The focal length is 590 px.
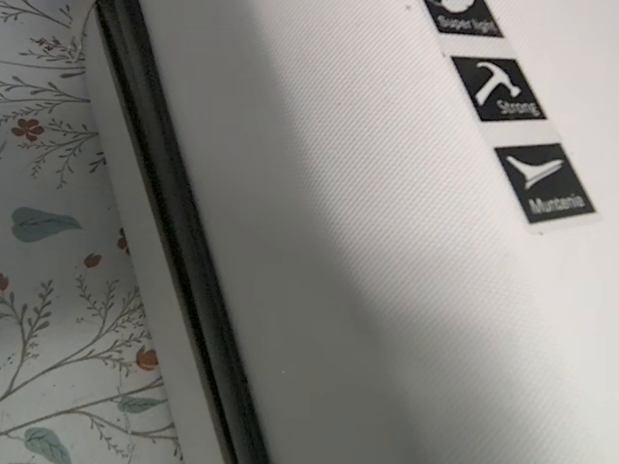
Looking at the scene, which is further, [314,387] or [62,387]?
[62,387]

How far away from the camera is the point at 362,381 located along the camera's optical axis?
146 millimetres

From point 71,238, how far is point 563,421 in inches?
10.11

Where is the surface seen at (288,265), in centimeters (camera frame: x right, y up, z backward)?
(-0.5, -0.7, -15.9)

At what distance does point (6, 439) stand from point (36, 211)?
0.335ft

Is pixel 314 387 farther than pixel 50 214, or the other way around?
pixel 50 214

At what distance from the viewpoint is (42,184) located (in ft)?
1.042

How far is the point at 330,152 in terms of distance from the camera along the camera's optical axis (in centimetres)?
14.6

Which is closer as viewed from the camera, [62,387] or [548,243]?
[548,243]

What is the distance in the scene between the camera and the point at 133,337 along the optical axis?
12.11 inches

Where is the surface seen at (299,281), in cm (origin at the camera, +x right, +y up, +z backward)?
(-0.2, -1.1, -15.7)

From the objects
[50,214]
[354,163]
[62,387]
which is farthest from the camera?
[50,214]

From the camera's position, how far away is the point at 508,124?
6.13 inches

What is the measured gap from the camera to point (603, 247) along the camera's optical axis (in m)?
0.153

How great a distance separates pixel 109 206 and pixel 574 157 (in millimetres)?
248

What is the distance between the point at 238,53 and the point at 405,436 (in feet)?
0.332

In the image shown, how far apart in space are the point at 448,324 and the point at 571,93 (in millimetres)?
85

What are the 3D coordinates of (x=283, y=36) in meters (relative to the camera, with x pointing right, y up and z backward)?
(-0.007, 0.049, -0.152)

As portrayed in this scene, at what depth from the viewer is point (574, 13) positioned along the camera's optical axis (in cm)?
19.8

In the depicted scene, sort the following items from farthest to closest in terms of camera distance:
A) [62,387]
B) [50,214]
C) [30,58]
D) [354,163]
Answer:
1. [30,58]
2. [50,214]
3. [62,387]
4. [354,163]

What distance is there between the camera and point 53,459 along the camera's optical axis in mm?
273

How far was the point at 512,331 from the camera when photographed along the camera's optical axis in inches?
5.30

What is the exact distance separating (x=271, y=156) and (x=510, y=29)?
3.30 inches
